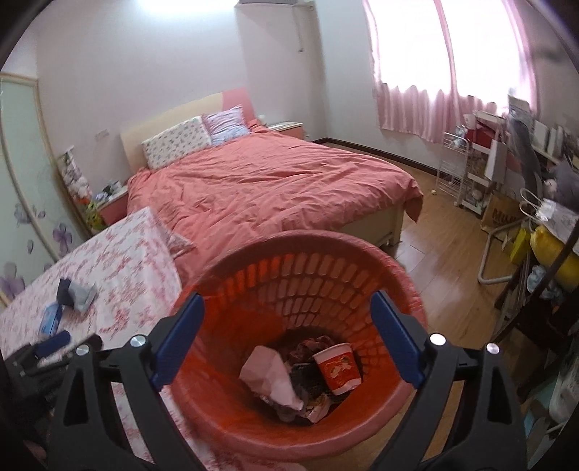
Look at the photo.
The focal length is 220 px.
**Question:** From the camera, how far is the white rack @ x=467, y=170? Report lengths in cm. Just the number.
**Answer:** 129.6

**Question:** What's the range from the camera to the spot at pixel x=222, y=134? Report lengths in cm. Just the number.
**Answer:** 203.4

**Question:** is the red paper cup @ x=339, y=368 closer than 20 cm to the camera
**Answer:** No

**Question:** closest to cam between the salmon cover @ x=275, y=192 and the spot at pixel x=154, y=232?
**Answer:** spot at pixel x=154, y=232

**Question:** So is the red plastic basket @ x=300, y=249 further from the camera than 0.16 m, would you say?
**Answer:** Yes

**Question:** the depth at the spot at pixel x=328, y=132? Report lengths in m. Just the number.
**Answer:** 2.968

